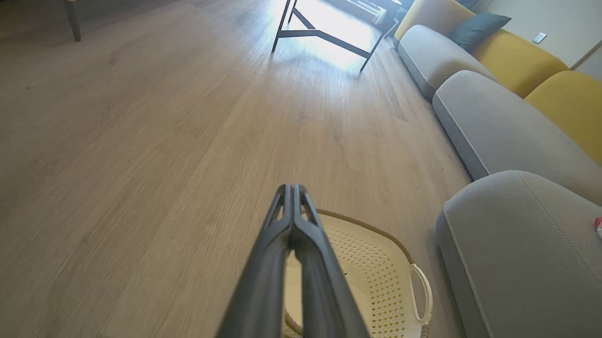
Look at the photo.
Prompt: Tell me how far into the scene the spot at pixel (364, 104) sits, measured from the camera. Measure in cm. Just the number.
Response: 130

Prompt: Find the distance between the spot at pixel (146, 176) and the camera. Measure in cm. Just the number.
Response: 57

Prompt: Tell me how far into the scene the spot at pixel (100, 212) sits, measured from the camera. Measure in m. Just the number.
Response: 0.48

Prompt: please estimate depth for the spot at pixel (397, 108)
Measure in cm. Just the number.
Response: 144

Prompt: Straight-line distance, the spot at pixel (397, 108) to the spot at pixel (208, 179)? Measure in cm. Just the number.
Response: 125

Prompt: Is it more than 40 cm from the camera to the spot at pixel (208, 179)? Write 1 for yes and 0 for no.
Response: 1

